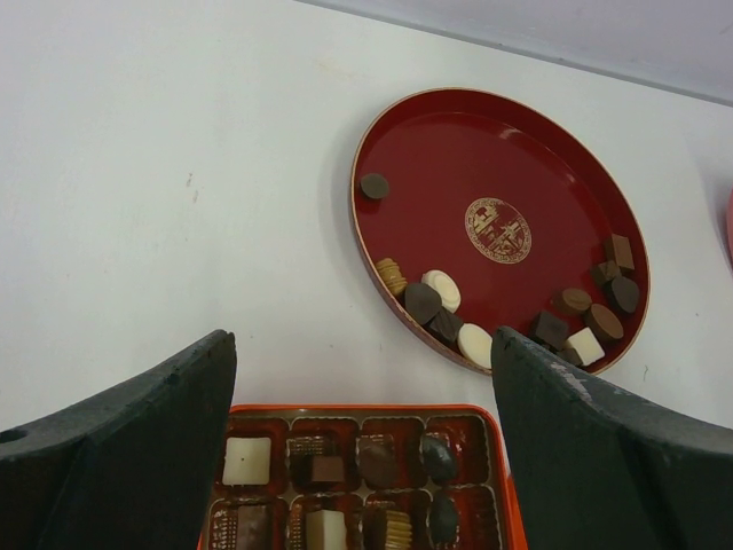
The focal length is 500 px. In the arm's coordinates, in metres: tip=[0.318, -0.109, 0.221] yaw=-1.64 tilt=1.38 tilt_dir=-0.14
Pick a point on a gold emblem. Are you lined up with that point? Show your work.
Gold emblem: pixel (497, 228)
Going straight down, the gripper lands at: (276, 438)
Offset right in the image: about 0.194 m
Offset up in the image: about 0.201 m
Image right, in the arm's axes = (cos(yaw), sin(yaw)) = (cos(-1.64), sin(-1.64)) = (-0.069, -0.998)
Image up, in the arm's axes = (-sin(yaw), cos(yaw)) = (0.998, -0.069)
Move = offset right * image right + offset up * image up = 0.194 * (-0.069, -0.998) + 0.201 * (0.998, -0.069) = (0.187, -0.207) m
Target = tip + move = (0.318, -0.109) + (0.187, -0.207) = (0.505, -0.316) m
Length of the move = sqrt(0.187^2 + (-0.207)^2) = 0.279 m
Lined up (within 0.02 m)? 0.279 >= 0.02, so no
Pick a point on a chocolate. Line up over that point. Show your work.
Chocolate: pixel (601, 320)
Going straight down, the gripper lands at: (276, 438)
Offset right in the image: about 0.278 m
Offset up in the image: about 0.112 m
Image right, in the arm's axes = (cos(yaw), sin(yaw)) = (cos(-1.64), sin(-1.64)) = (-0.069, -0.998)
Image up, in the arm's axes = (-sin(yaw), cos(yaw)) = (0.998, -0.069)
Move = offset right * image right + offset up * image up = 0.278 * (-0.069, -0.998) + 0.112 * (0.998, -0.069) = (0.093, -0.285) m
Target = tip + move = (0.318, -0.109) + (0.093, -0.285) = (0.411, -0.394) m
Length of the move = sqrt(0.093^2 + (-0.285)^2) = 0.300 m
Lined up to begin with (within 0.02 m)? 0.300 >= 0.02, so no
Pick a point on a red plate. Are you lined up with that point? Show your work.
Red plate: pixel (477, 159)
Going straight down, the gripper lands at: (276, 438)
Offset right in the image: about 0.180 m
Offset up in the image: about 0.277 m
Image right, in the arm's axes = (cos(yaw), sin(yaw)) = (cos(-1.64), sin(-1.64)) = (-0.069, -0.998)
Image up, in the arm's axes = (-sin(yaw), cos(yaw)) = (0.998, -0.069)
Move = offset right * image right + offset up * image up = 0.180 * (-0.069, -0.998) + 0.277 * (0.998, -0.069) = (0.264, -0.199) m
Target = tip + move = (0.318, -0.109) + (0.264, -0.199) = (0.582, -0.308) m
Length of the move = sqrt(0.264^2 + (-0.199)^2) = 0.331 m
Lined up (within 0.02 m)? 0.331 >= 0.02, so no
